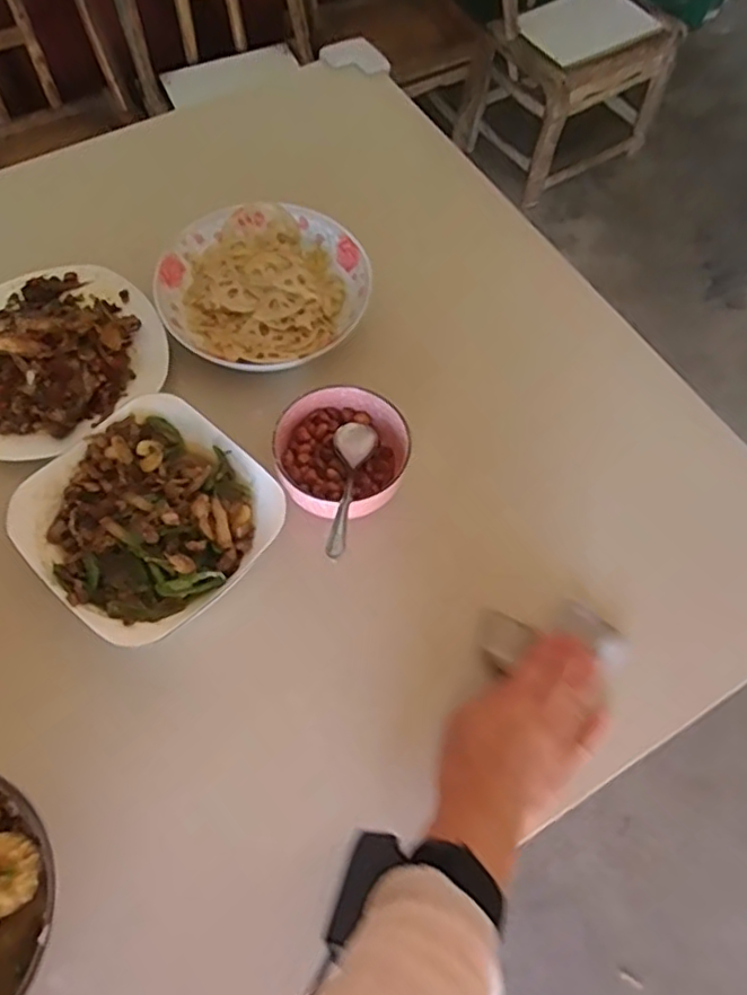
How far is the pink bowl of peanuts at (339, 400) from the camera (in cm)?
56.5
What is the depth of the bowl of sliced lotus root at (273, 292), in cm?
65.7
